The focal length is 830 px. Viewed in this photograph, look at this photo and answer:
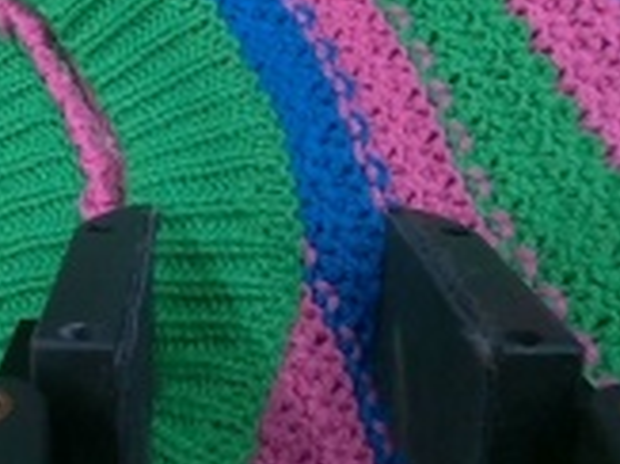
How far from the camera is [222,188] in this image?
0.316ft

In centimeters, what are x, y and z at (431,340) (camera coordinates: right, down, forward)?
(1.1, 1.0, 8.0)

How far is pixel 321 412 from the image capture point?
89 millimetres

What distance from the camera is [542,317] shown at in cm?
7.4

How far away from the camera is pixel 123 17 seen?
0.357 feet

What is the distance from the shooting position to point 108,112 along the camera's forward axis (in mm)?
104

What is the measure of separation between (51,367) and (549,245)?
0.058 meters

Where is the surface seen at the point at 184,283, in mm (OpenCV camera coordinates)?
(-14, 6, 93)

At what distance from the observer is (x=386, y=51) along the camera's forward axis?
105 millimetres

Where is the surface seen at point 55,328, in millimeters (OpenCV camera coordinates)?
(-21, 8, 67)

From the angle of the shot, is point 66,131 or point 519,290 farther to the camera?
point 66,131

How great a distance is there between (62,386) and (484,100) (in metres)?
0.062

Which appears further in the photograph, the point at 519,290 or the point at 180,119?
the point at 180,119

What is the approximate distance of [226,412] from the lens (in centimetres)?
8.8

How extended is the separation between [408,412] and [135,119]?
0.048 m

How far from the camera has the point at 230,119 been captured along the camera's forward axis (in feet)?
0.326

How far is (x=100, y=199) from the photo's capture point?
0.099m

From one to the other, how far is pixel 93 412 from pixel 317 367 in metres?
0.031
